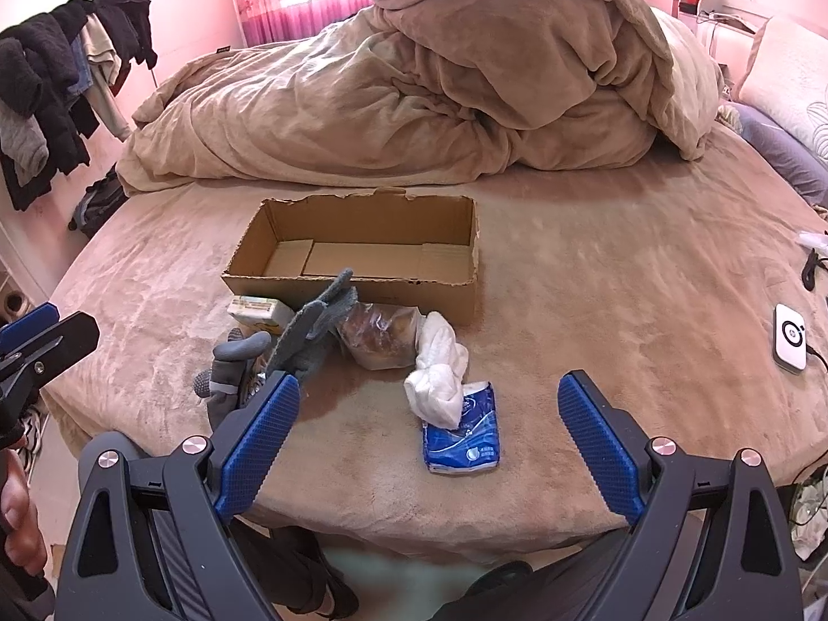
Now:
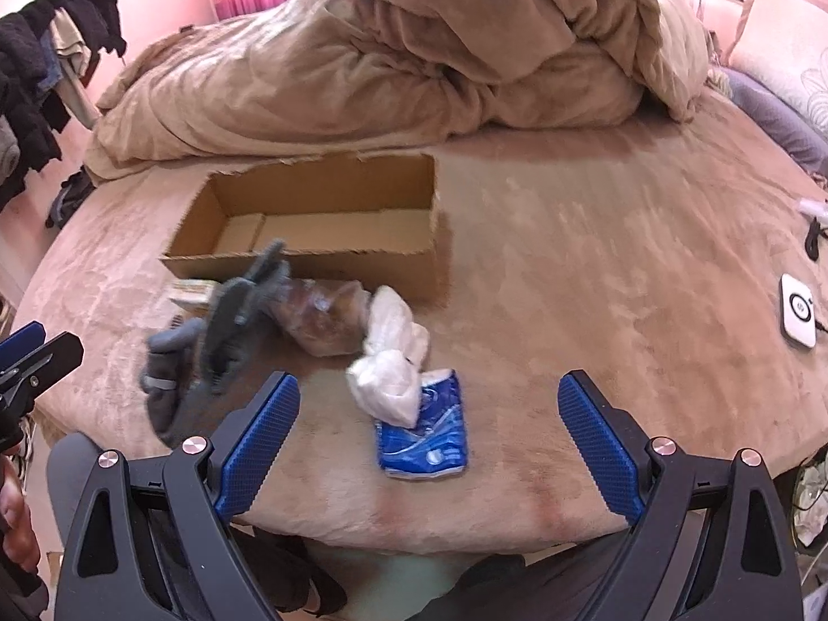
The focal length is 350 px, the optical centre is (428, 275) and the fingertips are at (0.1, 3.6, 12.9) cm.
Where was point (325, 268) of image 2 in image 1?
[382, 294]
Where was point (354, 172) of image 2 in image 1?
[400, 209]
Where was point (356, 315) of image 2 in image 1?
[411, 334]
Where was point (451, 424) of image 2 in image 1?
[487, 427]
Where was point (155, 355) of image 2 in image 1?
[222, 363]
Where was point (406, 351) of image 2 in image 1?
[452, 366]
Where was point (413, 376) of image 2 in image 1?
[458, 386]
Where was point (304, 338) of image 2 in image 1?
[364, 353]
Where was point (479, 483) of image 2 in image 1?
[508, 478]
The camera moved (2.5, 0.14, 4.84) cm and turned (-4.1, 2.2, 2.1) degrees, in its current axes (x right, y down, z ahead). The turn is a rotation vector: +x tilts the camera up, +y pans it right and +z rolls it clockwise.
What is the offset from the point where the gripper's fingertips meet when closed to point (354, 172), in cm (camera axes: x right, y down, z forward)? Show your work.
Match in image 1: (400, 209)
Lens distortion: too large to triangulate
Depth ≈ 32.5 cm
Right of the camera ≈ -7.2 cm
Down from the camera ≈ -10.0 cm
Offset = (right, down, depth) - fingertips = (-7.2, -10.0, 32.5) - (0.1, 3.6, 12.9) = (-7.3, -13.6, 19.6) cm
Between the fingers? no
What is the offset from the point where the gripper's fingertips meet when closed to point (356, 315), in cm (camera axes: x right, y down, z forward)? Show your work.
Match in image 1: (411, 334)
Lens distortion: small
Without the rotation = (411, 334) rotated by (4.1, -2.2, -2.1) degrees = (399, 309)
Shift in x = 399 - 356 = 43 px
Pixels from centre = 399 - 428 = -29 px
Depth = (focal length · move right - pixels from centre · move ahead) / shift = (350 · 2.5 - (-29) · 4.84) / 43 = (875 - (-140.36)) / 43 = 1015.36 / 43 = 23.6 cm
Right of the camera = (x - centre x) · depth / focal length = (356 - 428) · 23.6 / 350 = -4.9 cm
Down from the camera = (y - centre y) · depth / focal length = (315 - 275) · 23.6 / 350 = 2.7 cm
Offset = (right, down, depth) - fingertips = (-4.9, 2.7, 23.6) - (0.1, 3.6, 12.9) = (-5.0, -0.9, 10.7) cm
Between the fingers? no
